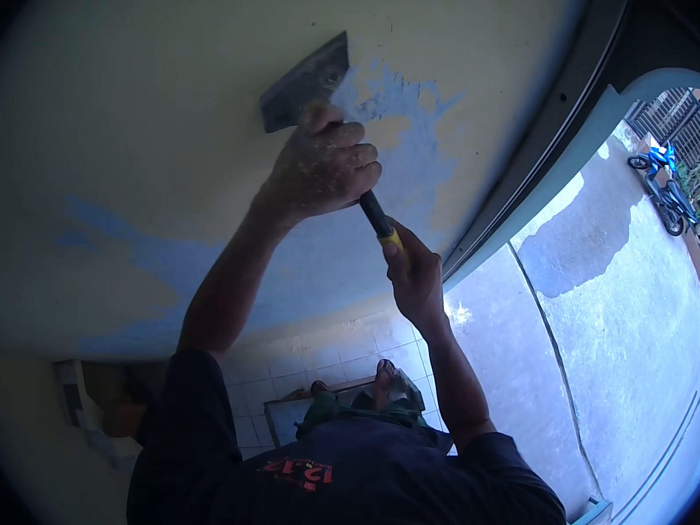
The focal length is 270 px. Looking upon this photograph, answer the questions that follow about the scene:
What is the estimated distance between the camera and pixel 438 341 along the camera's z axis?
0.33 metres

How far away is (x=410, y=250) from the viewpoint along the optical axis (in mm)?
306

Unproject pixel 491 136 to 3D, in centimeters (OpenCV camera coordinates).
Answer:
(22.2, -19.7, 34.6)

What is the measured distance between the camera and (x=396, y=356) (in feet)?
6.95

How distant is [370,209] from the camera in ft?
0.89

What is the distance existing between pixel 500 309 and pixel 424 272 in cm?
234.9

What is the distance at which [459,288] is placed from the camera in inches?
91.61

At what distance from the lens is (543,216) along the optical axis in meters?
2.68

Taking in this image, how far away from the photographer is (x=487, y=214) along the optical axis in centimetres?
60.0

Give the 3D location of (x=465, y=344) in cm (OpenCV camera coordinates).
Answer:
(100.9, 72.2, 212.7)

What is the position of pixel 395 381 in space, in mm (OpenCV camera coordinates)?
(252, 664, 1386)

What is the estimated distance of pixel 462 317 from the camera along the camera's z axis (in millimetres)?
2186

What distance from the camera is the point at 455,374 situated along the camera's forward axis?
1.090 ft

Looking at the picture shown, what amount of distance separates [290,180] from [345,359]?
6.804 ft

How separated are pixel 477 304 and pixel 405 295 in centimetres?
224.5

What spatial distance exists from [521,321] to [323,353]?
6.096 feet
